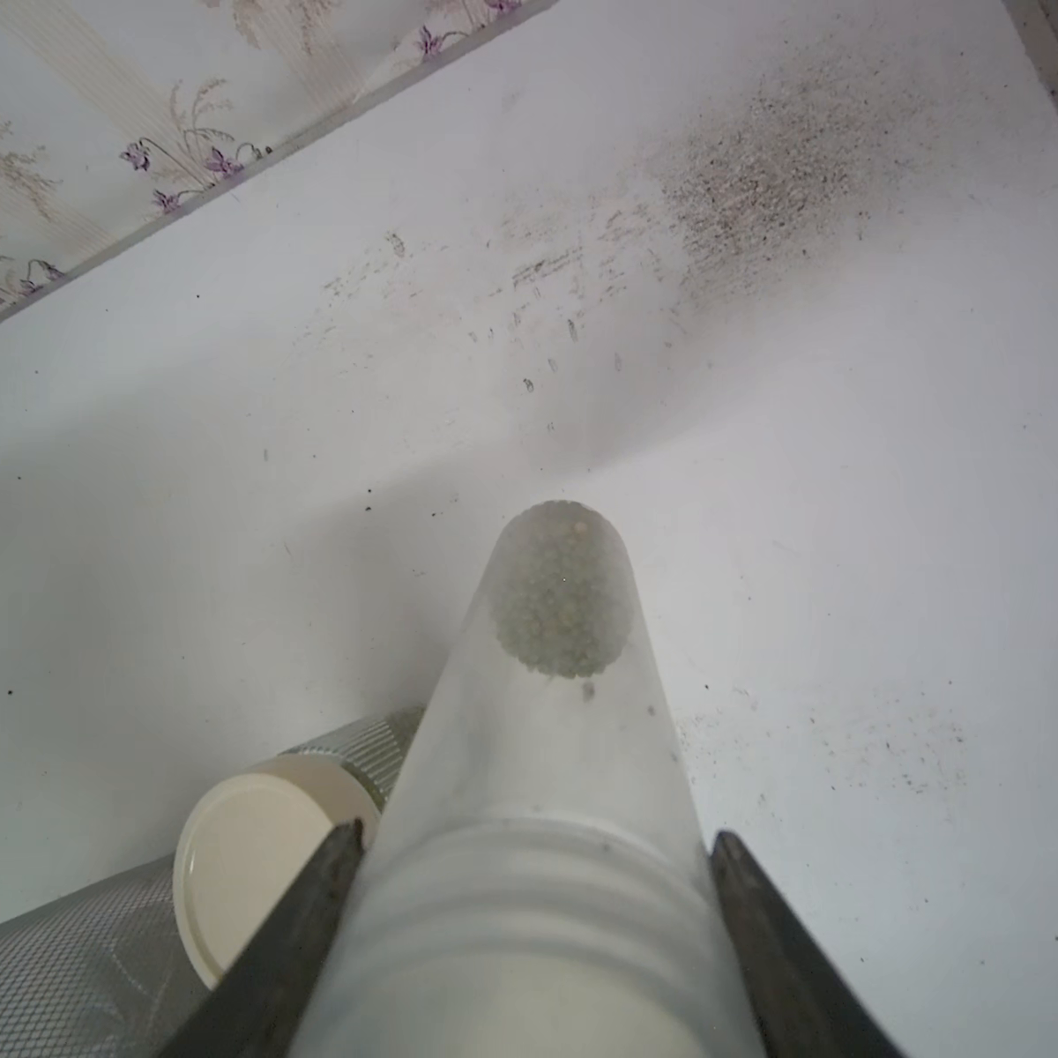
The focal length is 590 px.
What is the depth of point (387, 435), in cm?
37.9
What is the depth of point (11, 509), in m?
0.456
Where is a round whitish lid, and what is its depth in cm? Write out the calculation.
Location: (268, 813)
Edges: (177, 920), (342, 768)
Apparent size = √((342 - 177)² + (920 - 768)²) = 224 px
Actual size ≈ 7.9 cm
Depth = focal length · actual size / apparent size = 590 · 7.9 / 224 = 20.8 cm
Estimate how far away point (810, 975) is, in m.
0.065
